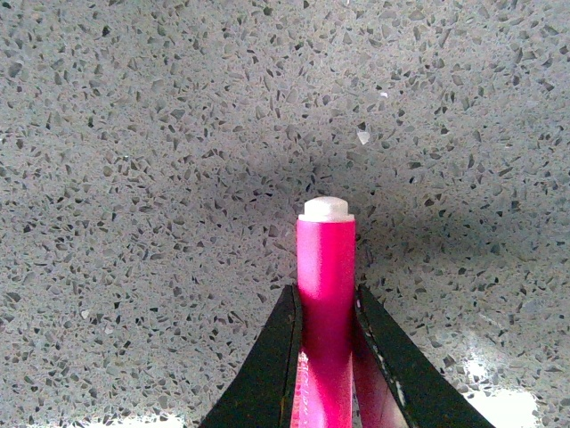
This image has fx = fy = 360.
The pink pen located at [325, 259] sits 8.8 centimetres from the camera.
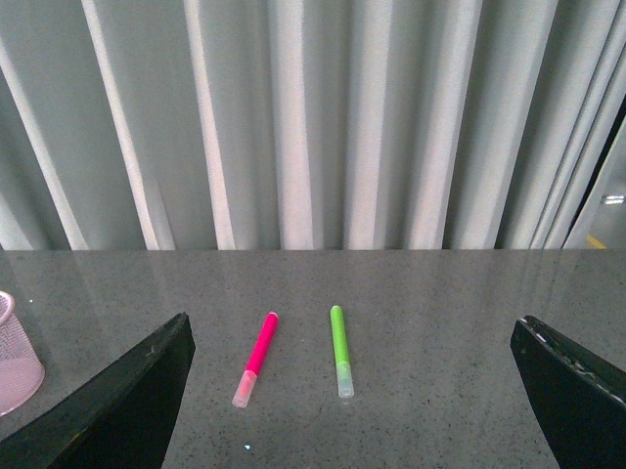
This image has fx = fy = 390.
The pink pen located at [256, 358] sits 43.4 centimetres from the camera.
